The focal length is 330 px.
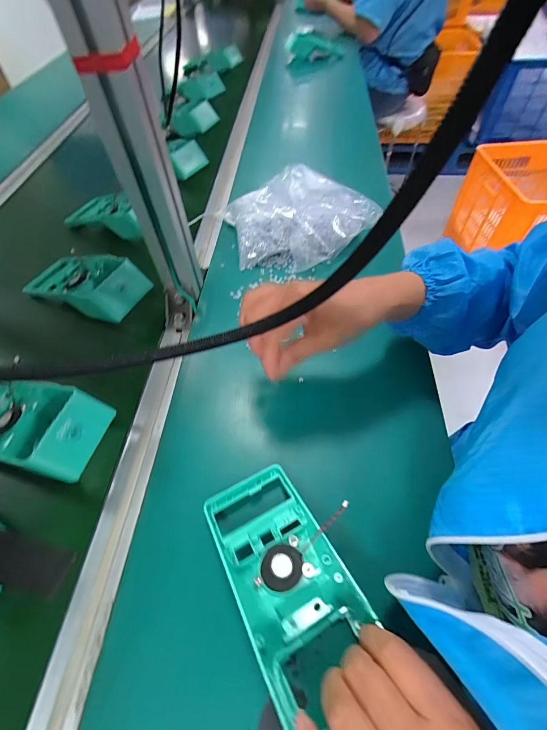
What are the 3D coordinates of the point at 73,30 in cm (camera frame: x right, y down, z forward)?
(-14.2, -23.6, 23.4)

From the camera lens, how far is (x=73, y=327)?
17.88 inches

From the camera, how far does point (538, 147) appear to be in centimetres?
147.8

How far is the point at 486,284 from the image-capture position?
31.2 centimetres

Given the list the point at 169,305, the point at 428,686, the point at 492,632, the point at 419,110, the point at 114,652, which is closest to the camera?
the point at 492,632

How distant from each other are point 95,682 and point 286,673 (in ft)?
0.473

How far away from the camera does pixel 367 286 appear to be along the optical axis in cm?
29.4

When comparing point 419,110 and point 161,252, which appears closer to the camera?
point 161,252

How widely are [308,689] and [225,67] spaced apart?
1.485 meters

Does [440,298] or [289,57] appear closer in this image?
[440,298]

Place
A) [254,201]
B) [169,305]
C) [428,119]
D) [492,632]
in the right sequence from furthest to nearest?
1. [428,119]
2. [254,201]
3. [169,305]
4. [492,632]

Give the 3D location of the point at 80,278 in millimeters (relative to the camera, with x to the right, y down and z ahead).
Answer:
(-276, -123, 472)

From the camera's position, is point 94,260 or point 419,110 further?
point 419,110

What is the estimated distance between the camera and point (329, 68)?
1089 mm

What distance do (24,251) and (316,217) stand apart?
3.676ft

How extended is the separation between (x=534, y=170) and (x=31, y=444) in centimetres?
213.7

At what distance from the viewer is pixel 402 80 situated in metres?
1.354

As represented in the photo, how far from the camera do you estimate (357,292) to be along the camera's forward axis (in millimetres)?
288

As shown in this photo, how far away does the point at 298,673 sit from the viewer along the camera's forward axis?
0.242 m

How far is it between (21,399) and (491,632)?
44.2 cm

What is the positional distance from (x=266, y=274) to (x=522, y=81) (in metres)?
2.069

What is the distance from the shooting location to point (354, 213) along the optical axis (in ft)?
1.679

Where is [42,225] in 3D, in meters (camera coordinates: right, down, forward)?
(-0.776, -0.467, 1.109)
